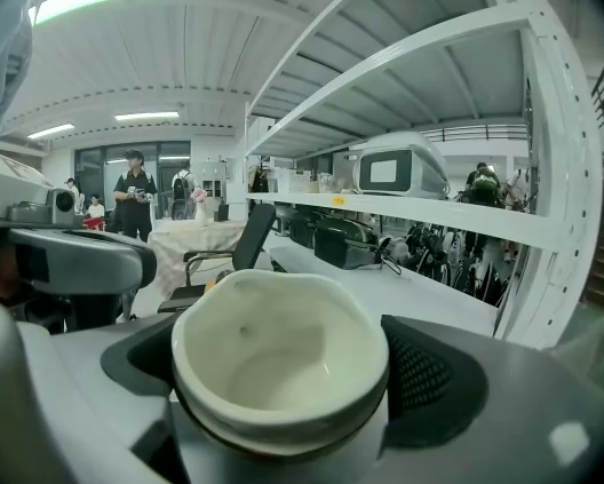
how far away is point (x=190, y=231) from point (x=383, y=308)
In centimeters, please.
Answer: 129.9 centimeters.
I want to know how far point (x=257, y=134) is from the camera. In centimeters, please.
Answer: 446.9 centimeters.
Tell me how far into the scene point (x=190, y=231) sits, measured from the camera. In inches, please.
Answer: 44.8 inches.
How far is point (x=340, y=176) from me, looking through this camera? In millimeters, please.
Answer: 935 millimeters.
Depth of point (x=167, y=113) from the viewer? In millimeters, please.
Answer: 2406 millimeters.
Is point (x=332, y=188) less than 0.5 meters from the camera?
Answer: No.
